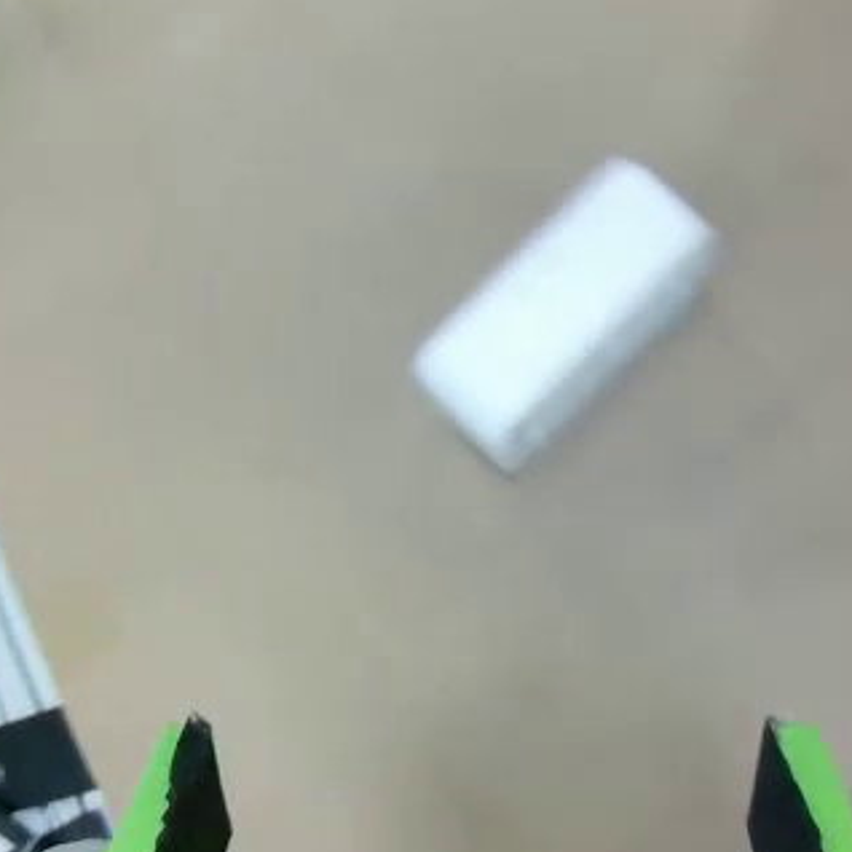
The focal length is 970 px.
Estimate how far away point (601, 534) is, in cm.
43.2
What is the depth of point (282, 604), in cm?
44.9
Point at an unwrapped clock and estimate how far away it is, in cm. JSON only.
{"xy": [563, 312], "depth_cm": 38.3}
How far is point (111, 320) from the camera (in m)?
0.499
